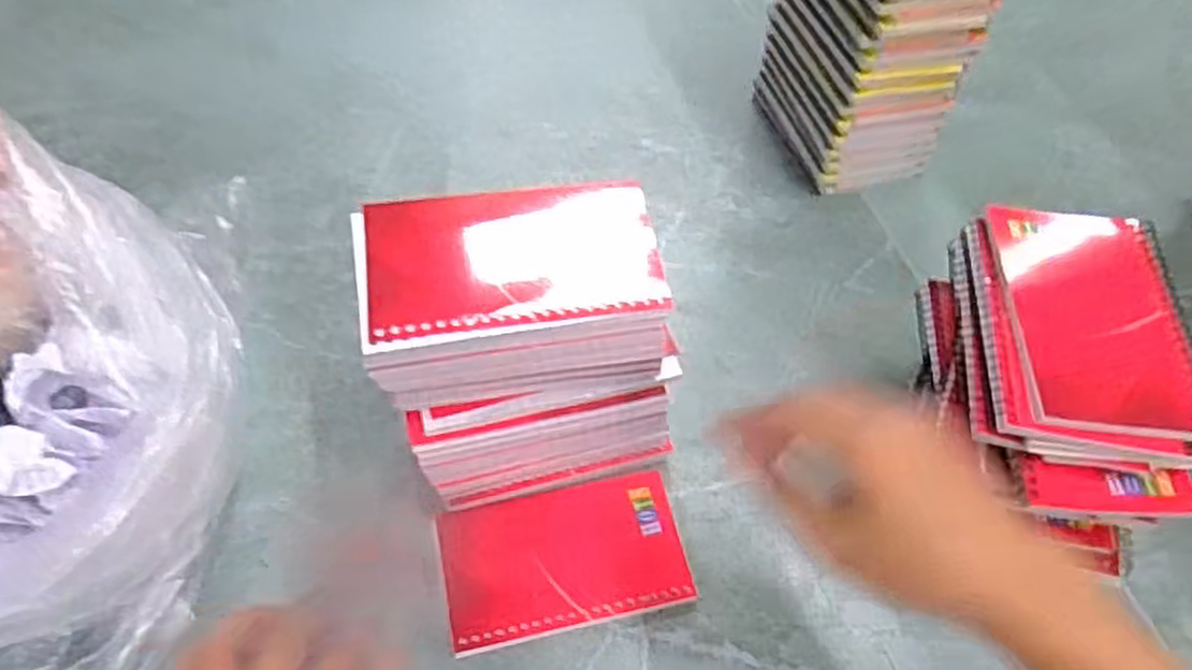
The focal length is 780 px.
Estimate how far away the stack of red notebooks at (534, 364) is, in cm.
40.6
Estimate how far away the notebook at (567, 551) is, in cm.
42.3
